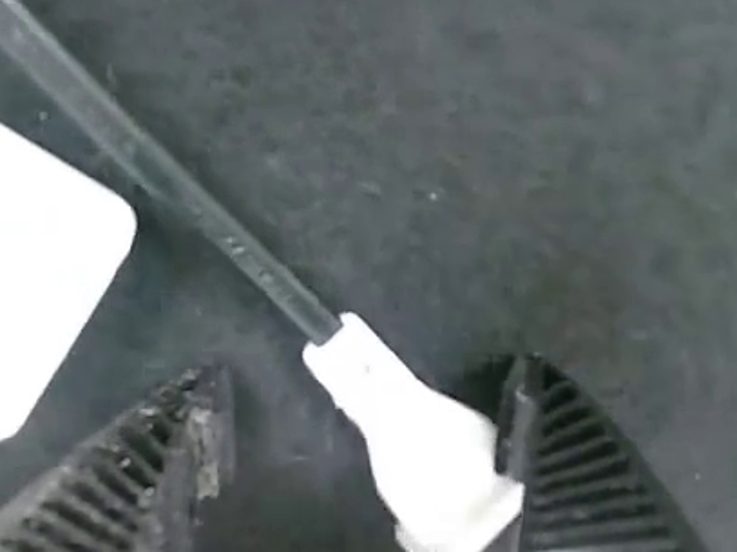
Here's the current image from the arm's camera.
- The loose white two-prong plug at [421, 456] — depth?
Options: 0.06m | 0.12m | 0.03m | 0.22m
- 0.12m
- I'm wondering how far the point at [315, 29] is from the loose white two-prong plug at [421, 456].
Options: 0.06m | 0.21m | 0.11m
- 0.06m
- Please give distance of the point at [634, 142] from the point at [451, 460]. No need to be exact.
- 0.05m
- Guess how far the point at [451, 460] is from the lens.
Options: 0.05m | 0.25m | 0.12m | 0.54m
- 0.12m
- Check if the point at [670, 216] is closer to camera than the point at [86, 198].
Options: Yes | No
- No
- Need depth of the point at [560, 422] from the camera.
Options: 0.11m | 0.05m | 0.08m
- 0.11m
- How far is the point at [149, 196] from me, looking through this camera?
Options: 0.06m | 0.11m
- 0.11m
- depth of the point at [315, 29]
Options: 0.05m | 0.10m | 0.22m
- 0.10m
